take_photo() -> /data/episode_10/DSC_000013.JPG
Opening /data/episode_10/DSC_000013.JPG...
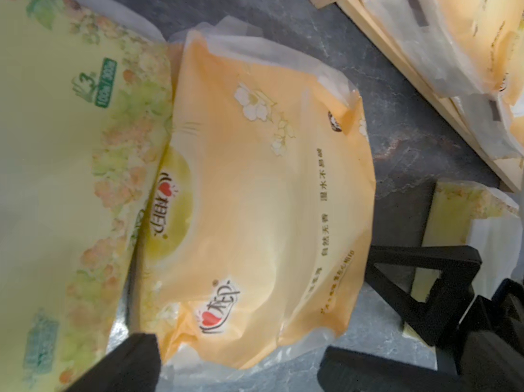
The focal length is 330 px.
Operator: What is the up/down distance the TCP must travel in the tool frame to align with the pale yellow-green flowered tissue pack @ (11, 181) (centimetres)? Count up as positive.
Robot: 4.2
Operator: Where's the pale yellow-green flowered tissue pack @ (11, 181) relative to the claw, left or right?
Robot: left
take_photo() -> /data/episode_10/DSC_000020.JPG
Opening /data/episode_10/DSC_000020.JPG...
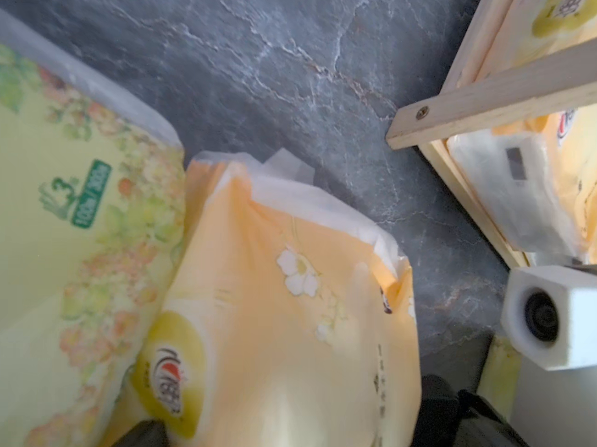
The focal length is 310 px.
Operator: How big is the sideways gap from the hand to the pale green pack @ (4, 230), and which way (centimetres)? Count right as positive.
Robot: -6.0
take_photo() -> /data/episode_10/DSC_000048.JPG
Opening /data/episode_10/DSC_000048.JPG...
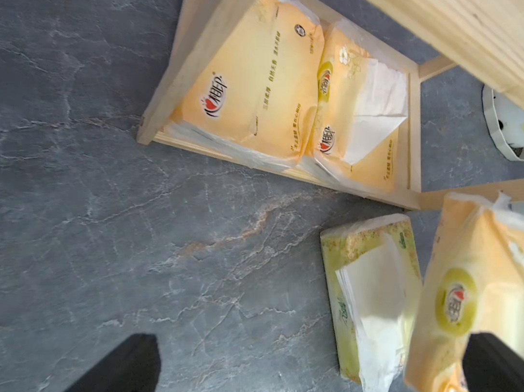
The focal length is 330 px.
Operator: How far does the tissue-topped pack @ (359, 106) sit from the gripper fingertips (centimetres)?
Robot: 23.1
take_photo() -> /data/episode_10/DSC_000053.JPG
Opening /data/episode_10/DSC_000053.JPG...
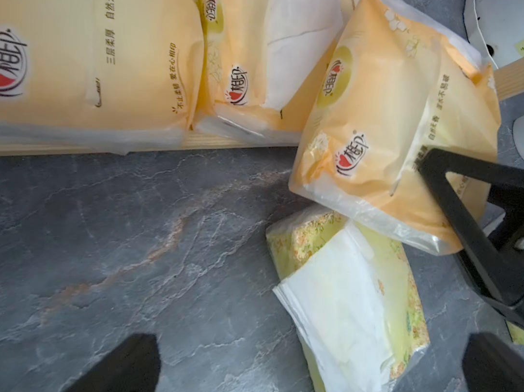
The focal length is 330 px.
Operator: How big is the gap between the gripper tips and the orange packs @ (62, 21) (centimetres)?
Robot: 16.4
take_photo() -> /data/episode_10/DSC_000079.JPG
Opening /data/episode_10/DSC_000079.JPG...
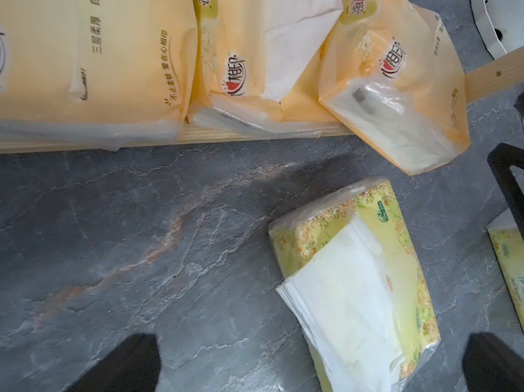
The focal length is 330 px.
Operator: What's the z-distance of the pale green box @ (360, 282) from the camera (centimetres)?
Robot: 20.7
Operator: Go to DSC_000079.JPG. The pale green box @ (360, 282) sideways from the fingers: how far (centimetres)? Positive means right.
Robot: 3.5
